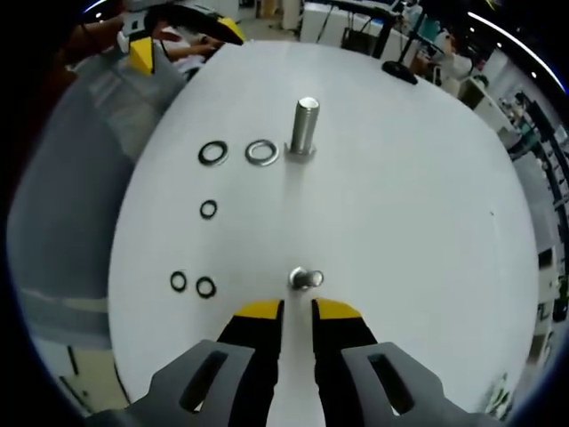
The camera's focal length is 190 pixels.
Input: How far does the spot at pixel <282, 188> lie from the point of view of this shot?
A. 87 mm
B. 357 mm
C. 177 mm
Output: C. 177 mm
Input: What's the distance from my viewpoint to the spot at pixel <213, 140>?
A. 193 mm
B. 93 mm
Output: A. 193 mm
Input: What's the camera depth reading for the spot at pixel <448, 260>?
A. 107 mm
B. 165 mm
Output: B. 165 mm
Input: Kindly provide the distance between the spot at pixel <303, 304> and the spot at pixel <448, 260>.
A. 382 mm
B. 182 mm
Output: B. 182 mm
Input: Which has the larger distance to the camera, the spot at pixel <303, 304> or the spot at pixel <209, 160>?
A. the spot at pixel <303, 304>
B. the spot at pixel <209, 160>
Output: B. the spot at pixel <209, 160>
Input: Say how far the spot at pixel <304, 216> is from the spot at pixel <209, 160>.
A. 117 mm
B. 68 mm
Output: A. 117 mm
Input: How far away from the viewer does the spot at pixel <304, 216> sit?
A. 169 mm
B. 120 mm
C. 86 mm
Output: A. 169 mm
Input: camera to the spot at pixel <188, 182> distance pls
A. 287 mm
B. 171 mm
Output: B. 171 mm
